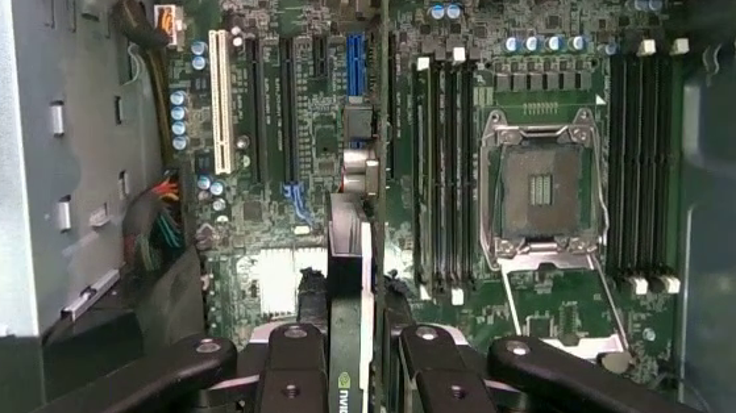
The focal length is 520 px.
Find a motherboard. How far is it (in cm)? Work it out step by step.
Location: (533, 67)
Edge pixels: (180, 164), (674, 158)
Size in the image = √((674 − 180)² + (164 − 158)²) = 494 px
True size ≈ 30.8 cm
Depth = focal length × true size ÷ size in the image = 520 × 30.8 ÷ 494 = 32.4 cm
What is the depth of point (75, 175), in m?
0.22
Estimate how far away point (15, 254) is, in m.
0.18
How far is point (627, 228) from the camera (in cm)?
32.4
